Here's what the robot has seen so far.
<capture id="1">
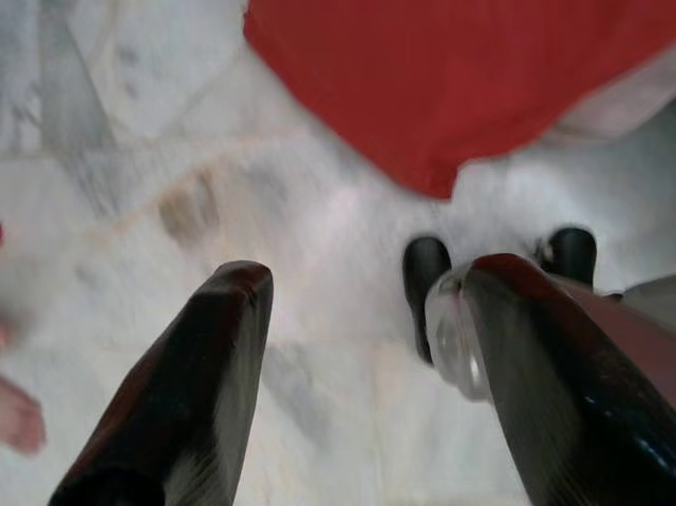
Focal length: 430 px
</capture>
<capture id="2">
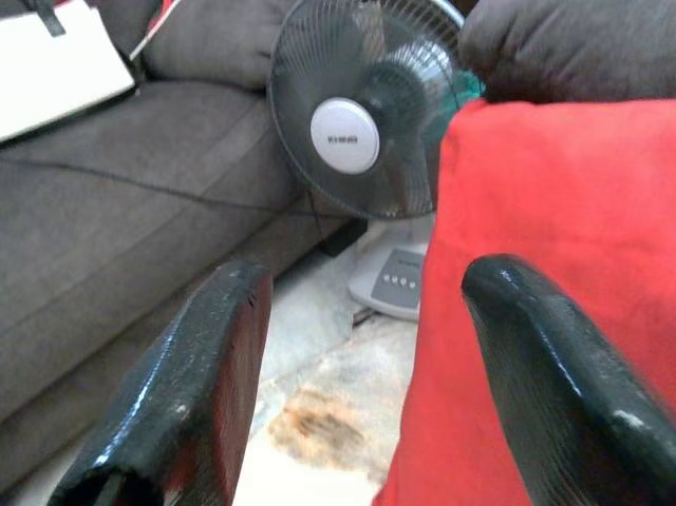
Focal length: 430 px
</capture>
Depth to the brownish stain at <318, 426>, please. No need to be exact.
approximately 28 inches
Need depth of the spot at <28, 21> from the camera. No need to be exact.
approximately 30 inches
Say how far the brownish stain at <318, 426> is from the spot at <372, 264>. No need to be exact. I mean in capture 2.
approximately 13 inches
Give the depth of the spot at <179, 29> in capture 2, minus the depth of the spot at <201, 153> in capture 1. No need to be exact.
8 inches
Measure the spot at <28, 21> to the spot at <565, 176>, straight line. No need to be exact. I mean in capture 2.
approximately 37 inches
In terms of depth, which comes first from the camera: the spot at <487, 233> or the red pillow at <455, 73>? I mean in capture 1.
the red pillow at <455, 73>
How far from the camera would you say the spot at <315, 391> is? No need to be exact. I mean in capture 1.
approximately 26 inches
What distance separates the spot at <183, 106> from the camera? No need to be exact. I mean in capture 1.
approximately 25 inches
